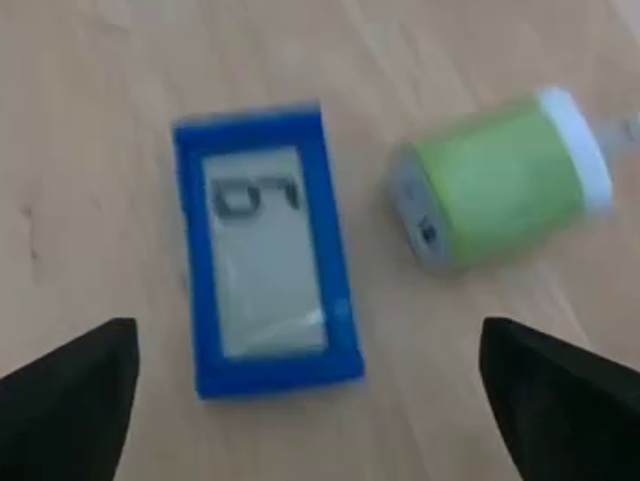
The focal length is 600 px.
Between the small display at [266, 256] and the green-and-white plug adapter at [503, 178], what's the distance? Use cm.
5.1 centimetres

How far apart, point to point, are the spot at pixel [448, 167] and the spot at pixel [195, 283]? Use cm.
5.8 centimetres

is the camera less than 7.3 centimetres away from the green-and-white plug adapter at [503, 178]
Answer yes or no.
No

Judging from the image, how far is the spot at pixel [50, 180] from the spot at pixel [132, 81]? Use cm.
3.4 centimetres

Compare the depth of the spot at pixel [132, 81] and the small display at [266, 256]. Which is farther?
The spot at pixel [132, 81]

Identify whichever of the spot at pixel [153, 30] and the spot at pixel [186, 182] lies farther from the camera.
The spot at pixel [153, 30]

the depth at the spot at pixel [479, 461]? Use cm.
13.4 centimetres

